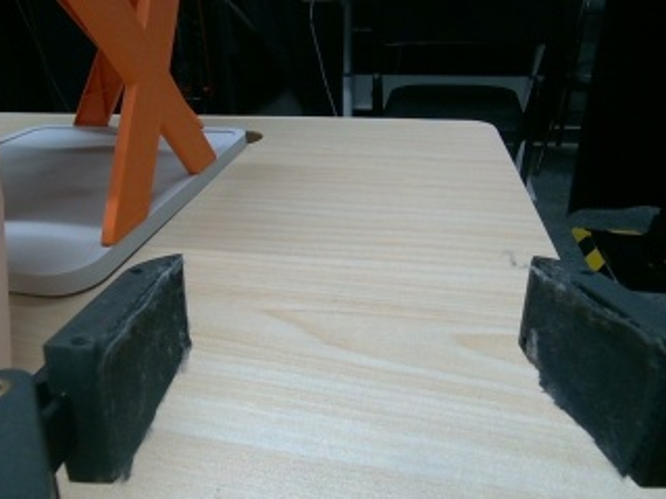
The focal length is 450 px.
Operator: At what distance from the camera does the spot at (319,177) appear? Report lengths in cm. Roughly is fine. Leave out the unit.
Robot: 35
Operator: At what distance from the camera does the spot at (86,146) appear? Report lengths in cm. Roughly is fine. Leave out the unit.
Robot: 40
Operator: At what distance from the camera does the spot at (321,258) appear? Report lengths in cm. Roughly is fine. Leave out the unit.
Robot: 25
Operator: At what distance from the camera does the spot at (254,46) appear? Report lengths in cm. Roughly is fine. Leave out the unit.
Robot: 201
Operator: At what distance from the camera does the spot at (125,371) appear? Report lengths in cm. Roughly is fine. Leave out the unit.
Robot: 7
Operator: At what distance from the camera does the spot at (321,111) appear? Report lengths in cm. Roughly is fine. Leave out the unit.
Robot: 217
